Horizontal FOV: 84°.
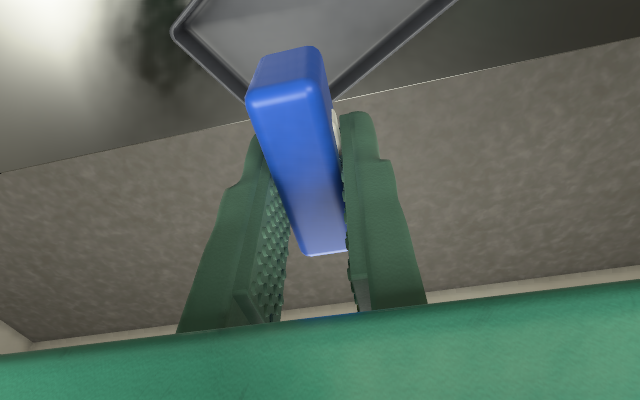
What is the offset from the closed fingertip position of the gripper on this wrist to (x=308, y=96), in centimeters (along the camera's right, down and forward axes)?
(-0.1, 0.4, -5.7)

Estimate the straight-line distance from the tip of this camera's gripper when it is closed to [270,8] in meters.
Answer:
0.172

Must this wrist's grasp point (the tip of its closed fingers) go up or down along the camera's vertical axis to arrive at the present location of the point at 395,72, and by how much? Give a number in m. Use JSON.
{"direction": "up", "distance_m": 0.078}

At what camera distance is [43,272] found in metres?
1.641

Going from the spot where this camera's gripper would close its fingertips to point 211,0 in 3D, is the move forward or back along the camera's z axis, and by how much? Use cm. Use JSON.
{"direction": "forward", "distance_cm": 12.1}

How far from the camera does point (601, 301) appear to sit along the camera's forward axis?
4.3cm

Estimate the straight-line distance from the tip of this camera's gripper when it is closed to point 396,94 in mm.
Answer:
1014

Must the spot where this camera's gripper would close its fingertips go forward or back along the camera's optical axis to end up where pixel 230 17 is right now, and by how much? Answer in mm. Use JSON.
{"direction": "forward", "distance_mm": 128}

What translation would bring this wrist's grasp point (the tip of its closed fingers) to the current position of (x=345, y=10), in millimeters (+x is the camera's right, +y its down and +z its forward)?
(20, -112, 125)

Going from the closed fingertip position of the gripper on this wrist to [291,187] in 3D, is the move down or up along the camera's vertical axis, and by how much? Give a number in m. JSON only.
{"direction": "down", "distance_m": 0.025}

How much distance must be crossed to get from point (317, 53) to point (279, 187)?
0.131 feet

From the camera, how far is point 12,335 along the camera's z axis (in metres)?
1.941

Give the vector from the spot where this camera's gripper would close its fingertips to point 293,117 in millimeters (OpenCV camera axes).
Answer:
(-5, 8, -54)

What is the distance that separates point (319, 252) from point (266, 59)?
63 millimetres

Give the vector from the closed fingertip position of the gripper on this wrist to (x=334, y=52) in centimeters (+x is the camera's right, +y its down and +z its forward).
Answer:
(1.3, -8.9, 14.4)

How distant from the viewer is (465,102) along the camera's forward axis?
43.36 inches

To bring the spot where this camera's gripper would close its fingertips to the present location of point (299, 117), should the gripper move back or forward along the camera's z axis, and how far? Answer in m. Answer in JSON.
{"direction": "back", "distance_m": 0.054}

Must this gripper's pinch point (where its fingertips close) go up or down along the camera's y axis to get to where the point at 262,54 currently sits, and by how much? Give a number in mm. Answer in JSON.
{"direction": "up", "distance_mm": 88}

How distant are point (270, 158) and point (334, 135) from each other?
0.066 feet

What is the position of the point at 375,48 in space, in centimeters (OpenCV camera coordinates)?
(4.4, -12.0, 28.4)
